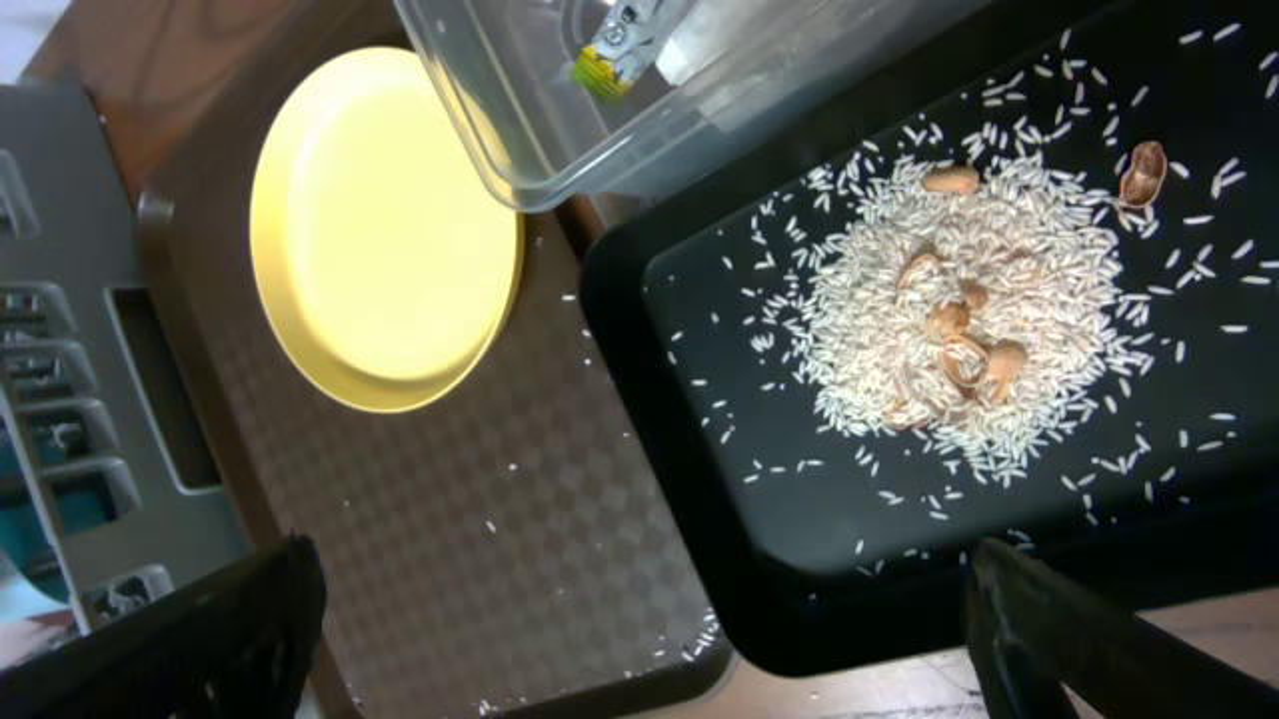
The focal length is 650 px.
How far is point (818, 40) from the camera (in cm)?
18.3
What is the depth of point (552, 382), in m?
0.317
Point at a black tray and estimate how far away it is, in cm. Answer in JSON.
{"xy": [814, 618], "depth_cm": 27.0}
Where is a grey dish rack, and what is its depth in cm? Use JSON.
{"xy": [90, 430], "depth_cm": 38.4}
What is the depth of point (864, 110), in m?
0.237
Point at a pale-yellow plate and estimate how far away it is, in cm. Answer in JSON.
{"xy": [384, 236], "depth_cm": 35.1}
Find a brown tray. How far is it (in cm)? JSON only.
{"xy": [522, 618], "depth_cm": 34.2}
